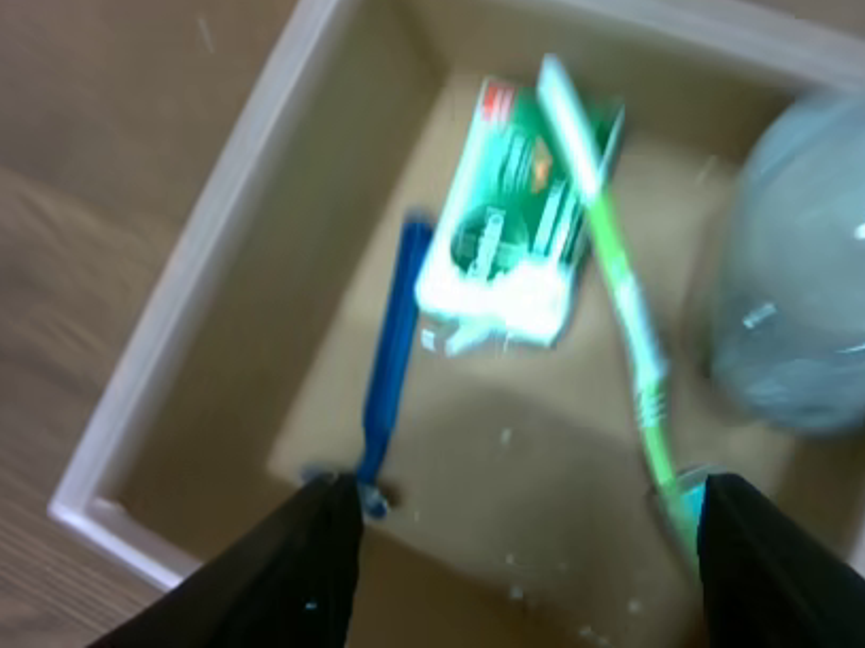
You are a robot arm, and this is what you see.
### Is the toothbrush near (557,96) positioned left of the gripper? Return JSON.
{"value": false}

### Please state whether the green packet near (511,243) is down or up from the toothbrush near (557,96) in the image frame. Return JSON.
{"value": "down"}

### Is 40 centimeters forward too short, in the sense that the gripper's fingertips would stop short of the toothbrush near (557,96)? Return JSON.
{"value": false}

